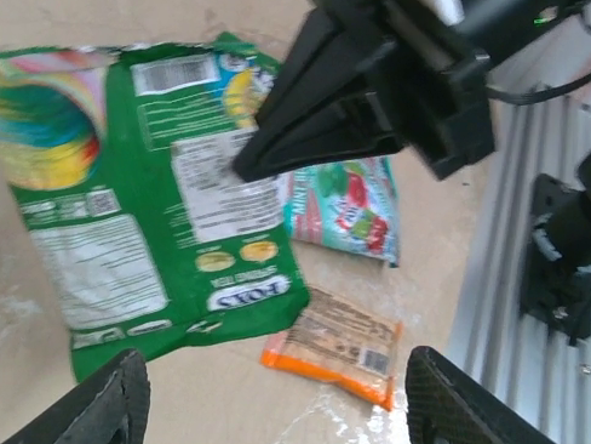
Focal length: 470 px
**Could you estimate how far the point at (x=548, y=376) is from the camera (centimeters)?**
42.6 centimeters, roughly.

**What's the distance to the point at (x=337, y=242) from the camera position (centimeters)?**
Around 41.2 centimeters.

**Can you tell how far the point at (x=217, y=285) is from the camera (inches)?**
9.6 inches, roughly.

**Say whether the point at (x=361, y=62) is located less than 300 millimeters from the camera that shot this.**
Yes

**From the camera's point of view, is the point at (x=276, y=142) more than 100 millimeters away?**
Yes

